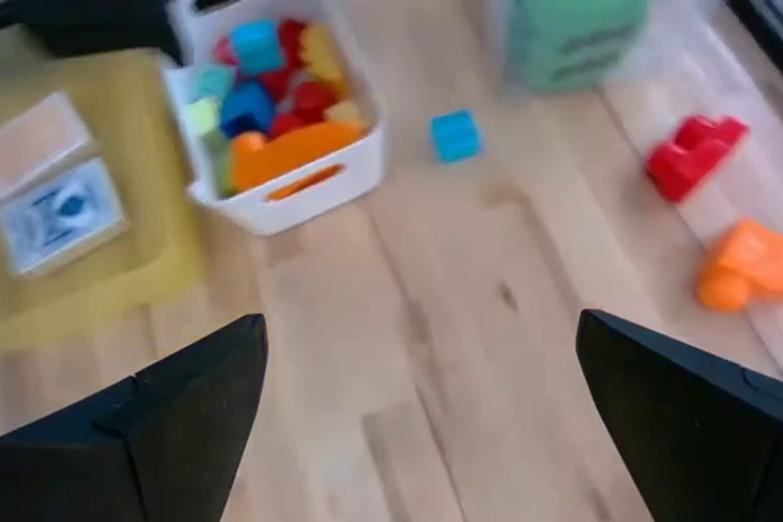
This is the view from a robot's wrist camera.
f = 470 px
Q: If x-coordinates increased from the right edge toward the left edge, would the small blue block near 454,132 have a lower x-coordinate than the orange block near 760,267?
A) yes
B) no
A: B
Q: Cropping in from just one edge, from which edge, bottom or top, would the small blue block near 454,132 survive longer than the orange block near 760,267?
A) bottom
B) top
A: A
Q: From the camera's view, is it untrue that the orange block near 760,267 is not to the right of the small blue block near 454,132?
A) no
B) yes
A: B
